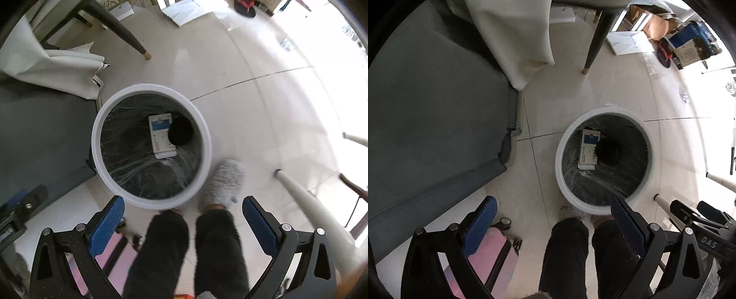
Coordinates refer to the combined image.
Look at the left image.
Question: What's the depth of the point at column 110, row 183 in this frame? Reply in plain English.
Answer: The point at column 110, row 183 appears at a camera distance of 10.5 inches.

Question: Looking at this photo, what's the depth of the cup near column 180, row 130? Reply in plain English.
Answer: From the look of it, the cup near column 180, row 130 is 15.1 inches from the camera.

Question: How far away does the point at column 139, row 159 sit from the point where this was shot? Reply in plain English.
Answer: Along the camera's viewing axis, the point at column 139, row 159 is 15.2 inches out.

Question: what is distance between the point at column 110, row 183 and the pale tiled floor near column 252, row 115
Reply in plain English.
Answer: In the real scene, the point at column 110, row 183 and the pale tiled floor near column 252, row 115 are separated by 18.5 inches, point to point.

Question: Which of the point at column 142, row 104 and the flat white-and-blue box near column 161, row 138 is at the greater distance from the camera? Reply in plain English.
Answer: Depth comparison of the point at column 142, row 104 and the flat white-and-blue box near column 161, row 138: the farther is the flat white-and-blue box near column 161, row 138.

Question: Report the depth value at the pale tiled floor near column 252, row 115. Reply in plain English.
Answer: The pale tiled floor near column 252, row 115 sits 17.0 inches from the camera.

Question: Need the closer of the point at column 265, row 74 and the point at column 298, row 209 to the camera. Reply in plain English.
Answer: Weighing the point at column 265, row 74 against the point at column 298, row 209 for camera distance, the nearer is the point at column 265, row 74.

